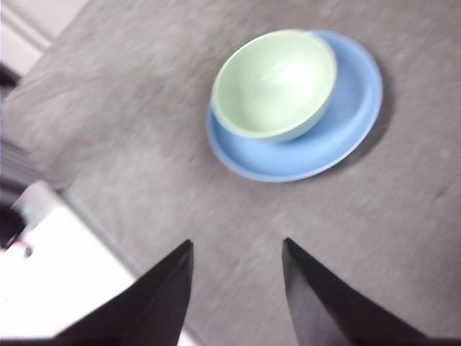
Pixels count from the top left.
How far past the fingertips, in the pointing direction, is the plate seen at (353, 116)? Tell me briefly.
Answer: 24.9 cm from the fingertips.
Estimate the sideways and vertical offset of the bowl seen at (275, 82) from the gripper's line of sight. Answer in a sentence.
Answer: Move the gripper 4.9 cm to the right and 2.9 cm up.
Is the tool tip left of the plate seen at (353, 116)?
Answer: Yes.
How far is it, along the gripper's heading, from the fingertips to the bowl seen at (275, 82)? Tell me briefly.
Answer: 31.6 cm.
